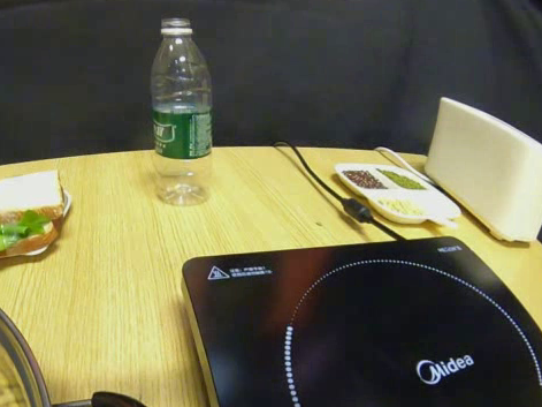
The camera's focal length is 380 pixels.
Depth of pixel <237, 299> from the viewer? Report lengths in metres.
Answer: 0.208 m
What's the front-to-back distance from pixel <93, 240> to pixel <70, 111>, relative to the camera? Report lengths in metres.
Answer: 0.195 m
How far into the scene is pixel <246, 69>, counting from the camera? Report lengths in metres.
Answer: 0.614 m
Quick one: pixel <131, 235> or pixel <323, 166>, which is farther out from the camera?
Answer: pixel <323, 166>
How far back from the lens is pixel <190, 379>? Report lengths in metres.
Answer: 0.200 m
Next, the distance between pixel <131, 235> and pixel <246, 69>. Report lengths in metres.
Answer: 0.417 m
